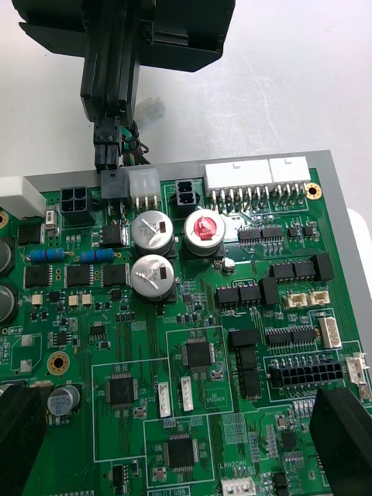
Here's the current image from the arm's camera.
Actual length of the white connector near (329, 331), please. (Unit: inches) 0.5 inches
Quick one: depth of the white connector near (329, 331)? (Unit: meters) 0.130 meters
